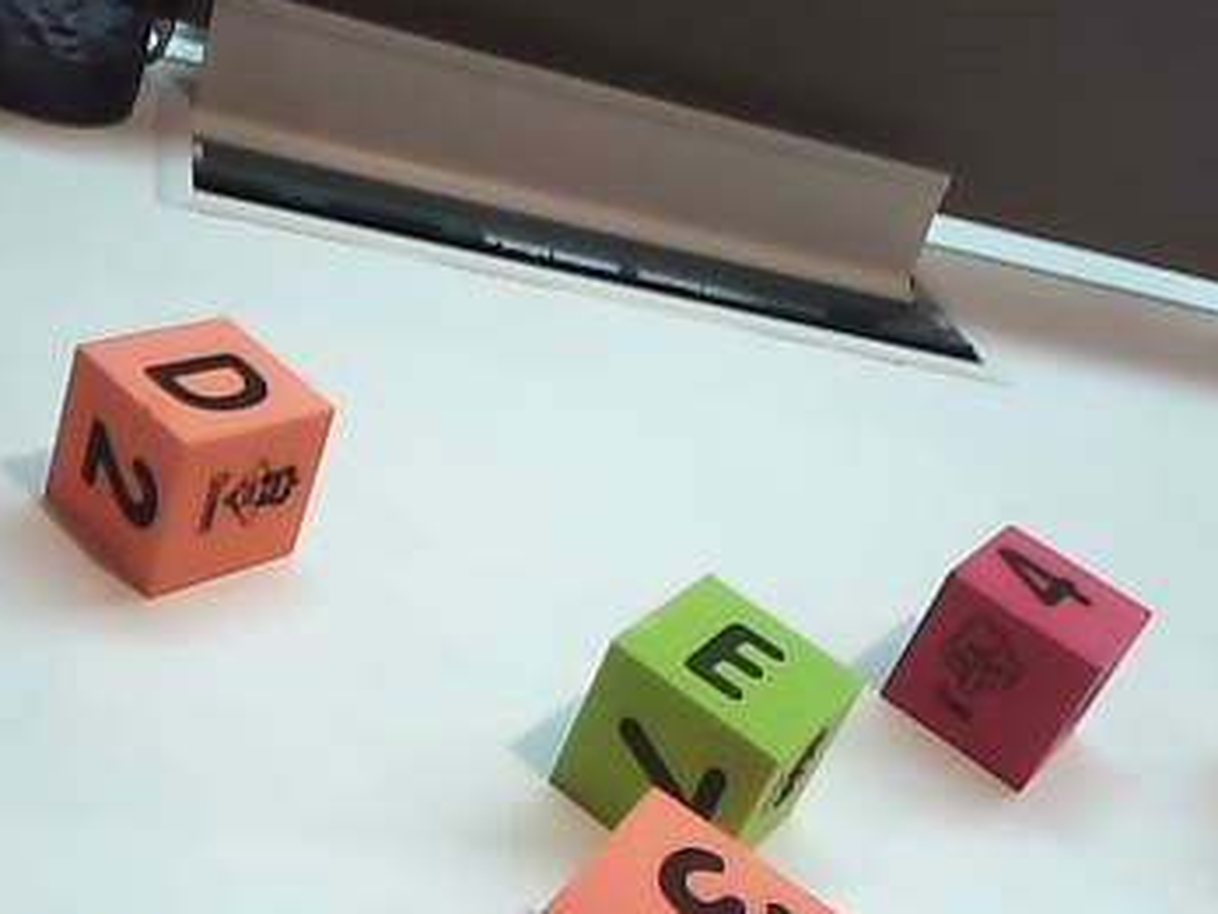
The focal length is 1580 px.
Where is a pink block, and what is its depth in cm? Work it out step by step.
Location: (1023, 639)
Endpoints: (950, 739), (1074, 561)
Span in the image = √((1074 - 950)² + (739 - 561)²) = 217 px
Actual span ≈ 6.8 cm
Depth = focal length · actual span / span in the image = 1580 · 6.8 / 217 = 49.5 cm
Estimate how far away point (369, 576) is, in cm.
46.3
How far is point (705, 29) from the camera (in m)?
0.761
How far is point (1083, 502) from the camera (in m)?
0.663
